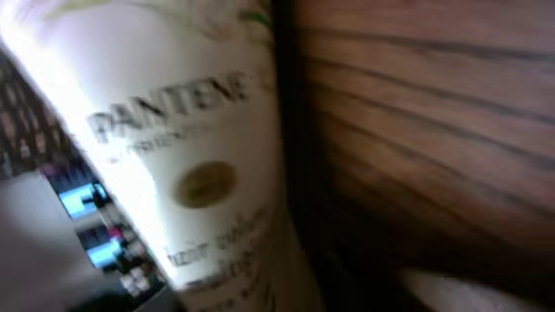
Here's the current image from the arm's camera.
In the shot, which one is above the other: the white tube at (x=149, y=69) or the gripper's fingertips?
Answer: In the shot, the white tube at (x=149, y=69) is above the gripper's fingertips.
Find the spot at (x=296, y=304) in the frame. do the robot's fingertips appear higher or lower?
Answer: In the frame, the robot's fingertips appear higher than the spot at (x=296, y=304).
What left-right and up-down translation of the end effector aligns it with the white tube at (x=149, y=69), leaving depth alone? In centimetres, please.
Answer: 3.3 cm left and 6.1 cm up in the gripper's frame.
